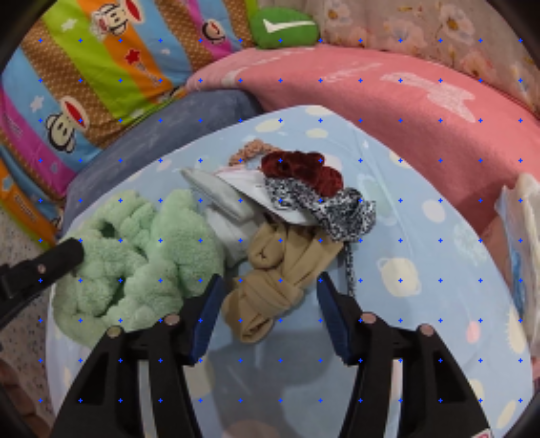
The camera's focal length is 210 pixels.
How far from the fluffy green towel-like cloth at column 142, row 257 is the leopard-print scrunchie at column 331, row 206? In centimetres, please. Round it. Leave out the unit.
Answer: 15
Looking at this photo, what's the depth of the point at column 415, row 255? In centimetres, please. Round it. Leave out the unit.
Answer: 15
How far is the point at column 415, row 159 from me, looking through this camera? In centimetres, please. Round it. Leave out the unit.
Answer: 30
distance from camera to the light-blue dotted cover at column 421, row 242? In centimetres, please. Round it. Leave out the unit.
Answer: 16
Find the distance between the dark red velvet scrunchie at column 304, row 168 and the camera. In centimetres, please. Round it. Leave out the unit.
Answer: 14
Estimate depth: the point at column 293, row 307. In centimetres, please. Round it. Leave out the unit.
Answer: 15
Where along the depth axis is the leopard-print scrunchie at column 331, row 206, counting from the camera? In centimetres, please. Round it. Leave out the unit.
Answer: 13
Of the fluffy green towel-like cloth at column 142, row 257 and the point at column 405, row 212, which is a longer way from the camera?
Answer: point at column 405, row 212
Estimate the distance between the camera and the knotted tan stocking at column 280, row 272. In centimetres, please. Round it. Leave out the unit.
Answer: 14
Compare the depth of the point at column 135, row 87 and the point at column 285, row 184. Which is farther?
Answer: point at column 135, row 87
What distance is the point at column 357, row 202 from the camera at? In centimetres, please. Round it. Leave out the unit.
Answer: 14
